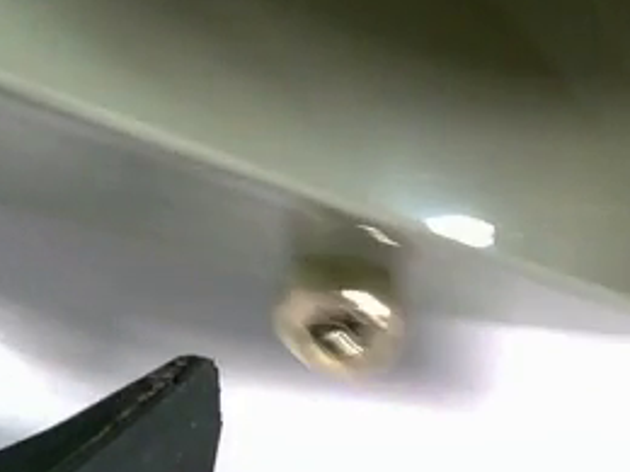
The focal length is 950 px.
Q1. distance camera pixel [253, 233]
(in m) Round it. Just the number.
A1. 0.16

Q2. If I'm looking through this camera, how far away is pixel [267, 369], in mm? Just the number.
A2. 235

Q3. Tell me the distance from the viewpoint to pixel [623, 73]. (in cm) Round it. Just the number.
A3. 23

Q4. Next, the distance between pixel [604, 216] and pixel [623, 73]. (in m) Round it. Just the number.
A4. 0.04

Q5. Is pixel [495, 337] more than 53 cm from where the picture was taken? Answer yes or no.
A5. no

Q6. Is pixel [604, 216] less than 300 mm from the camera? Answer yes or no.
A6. yes

